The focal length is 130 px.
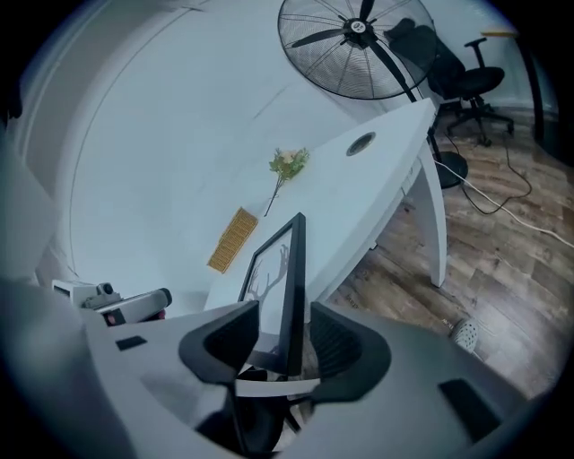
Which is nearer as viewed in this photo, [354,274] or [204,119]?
[204,119]

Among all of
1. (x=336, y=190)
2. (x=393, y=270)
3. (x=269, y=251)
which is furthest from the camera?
(x=393, y=270)

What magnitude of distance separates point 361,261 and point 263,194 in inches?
32.79

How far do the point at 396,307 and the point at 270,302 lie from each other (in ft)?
2.71

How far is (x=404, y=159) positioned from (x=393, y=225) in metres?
0.97

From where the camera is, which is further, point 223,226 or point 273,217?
point 223,226

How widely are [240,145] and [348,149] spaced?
52.5 centimetres

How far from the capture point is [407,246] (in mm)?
689

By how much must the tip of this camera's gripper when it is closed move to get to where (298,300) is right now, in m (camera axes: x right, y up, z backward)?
(0.017, -0.012, -0.014)

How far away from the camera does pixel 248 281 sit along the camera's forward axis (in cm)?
22.4

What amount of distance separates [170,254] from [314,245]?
85.4 centimetres

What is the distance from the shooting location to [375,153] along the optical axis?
0.16m

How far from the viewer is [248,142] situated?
22.06 inches

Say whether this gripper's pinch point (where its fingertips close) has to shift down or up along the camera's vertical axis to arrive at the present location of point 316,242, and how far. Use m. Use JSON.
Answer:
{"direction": "up", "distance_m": 0.041}

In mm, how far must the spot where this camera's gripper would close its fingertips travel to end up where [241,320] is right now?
37

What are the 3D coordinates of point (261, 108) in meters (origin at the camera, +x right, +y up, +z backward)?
(-0.126, 0.593, -0.513)

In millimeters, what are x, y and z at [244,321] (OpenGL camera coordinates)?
(-30, -62, -82)

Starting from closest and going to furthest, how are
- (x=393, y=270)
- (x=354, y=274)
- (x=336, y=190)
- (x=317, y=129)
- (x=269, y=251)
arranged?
(x=336, y=190) < (x=269, y=251) < (x=317, y=129) < (x=393, y=270) < (x=354, y=274)

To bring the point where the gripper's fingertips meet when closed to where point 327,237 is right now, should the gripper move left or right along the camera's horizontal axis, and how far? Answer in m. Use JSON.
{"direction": "right", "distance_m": 0.052}

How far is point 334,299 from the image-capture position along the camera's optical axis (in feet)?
3.10

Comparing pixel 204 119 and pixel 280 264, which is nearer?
pixel 280 264

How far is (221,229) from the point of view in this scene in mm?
664

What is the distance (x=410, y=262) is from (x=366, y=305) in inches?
14.81

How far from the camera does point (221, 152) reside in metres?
0.55

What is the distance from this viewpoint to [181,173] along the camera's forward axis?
528 millimetres

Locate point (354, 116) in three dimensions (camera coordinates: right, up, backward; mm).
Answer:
(394, 684, -605)

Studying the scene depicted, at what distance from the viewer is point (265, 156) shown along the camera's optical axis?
0.60 m
